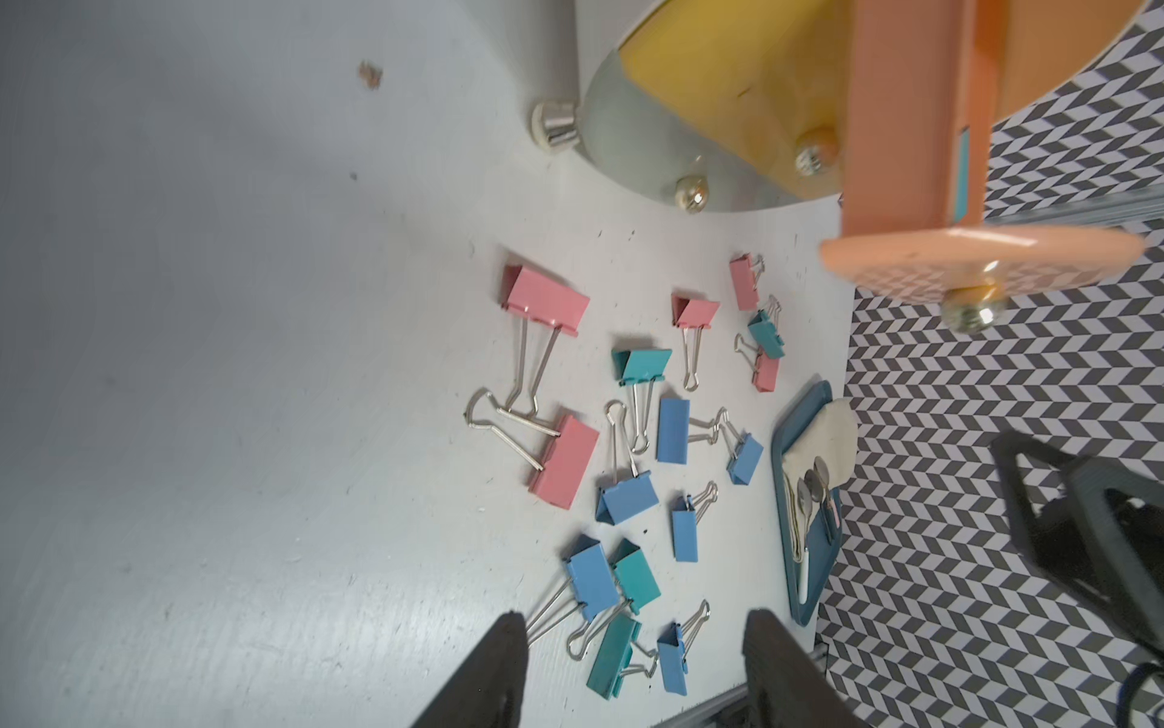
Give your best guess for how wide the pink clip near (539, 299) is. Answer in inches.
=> Roughly 1.0 in.
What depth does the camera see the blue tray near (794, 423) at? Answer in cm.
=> Roughly 58.3 cm.
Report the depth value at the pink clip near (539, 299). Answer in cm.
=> Roughly 24.2 cm.
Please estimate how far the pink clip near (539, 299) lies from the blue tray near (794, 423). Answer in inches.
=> Roughly 18.4 in.
